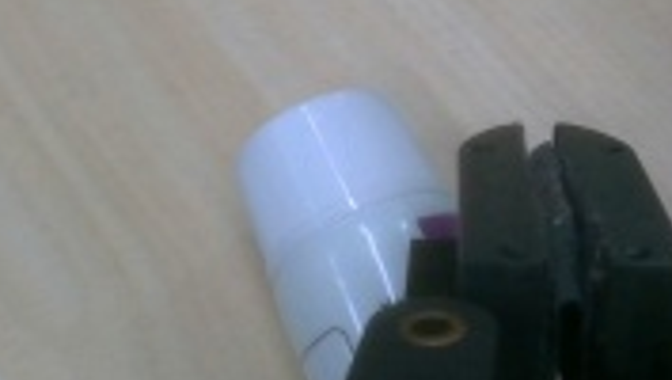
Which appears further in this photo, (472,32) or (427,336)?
(472,32)

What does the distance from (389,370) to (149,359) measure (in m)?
0.082

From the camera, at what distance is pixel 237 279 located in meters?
0.141

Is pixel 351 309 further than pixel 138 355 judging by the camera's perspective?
No

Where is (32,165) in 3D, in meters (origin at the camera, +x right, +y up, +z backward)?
(-0.052, 0.005, -0.154)

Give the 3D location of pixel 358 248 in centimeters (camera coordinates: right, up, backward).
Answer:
(0.3, -0.6, -9.4)

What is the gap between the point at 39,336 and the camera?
0.145 meters

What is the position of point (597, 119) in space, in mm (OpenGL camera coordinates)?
(45, 12, -135)

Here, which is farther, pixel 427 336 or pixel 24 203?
pixel 24 203

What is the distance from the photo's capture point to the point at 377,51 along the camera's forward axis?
5.79 inches

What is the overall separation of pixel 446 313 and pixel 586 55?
3.24 inches

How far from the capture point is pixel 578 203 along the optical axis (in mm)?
84

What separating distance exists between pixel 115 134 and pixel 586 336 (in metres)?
0.101

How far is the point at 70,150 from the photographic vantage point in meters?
0.154

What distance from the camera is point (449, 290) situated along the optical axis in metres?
0.080

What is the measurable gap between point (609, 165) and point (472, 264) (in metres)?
0.025

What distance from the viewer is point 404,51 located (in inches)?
5.75

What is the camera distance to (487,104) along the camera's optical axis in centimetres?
14.0

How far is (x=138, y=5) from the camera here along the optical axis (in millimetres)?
160

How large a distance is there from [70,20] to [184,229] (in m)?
0.048

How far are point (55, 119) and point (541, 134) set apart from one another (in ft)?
0.283

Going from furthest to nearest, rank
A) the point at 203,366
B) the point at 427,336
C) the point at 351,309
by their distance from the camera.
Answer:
the point at 203,366, the point at 351,309, the point at 427,336

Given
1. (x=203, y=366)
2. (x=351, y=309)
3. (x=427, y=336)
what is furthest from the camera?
(x=203, y=366)
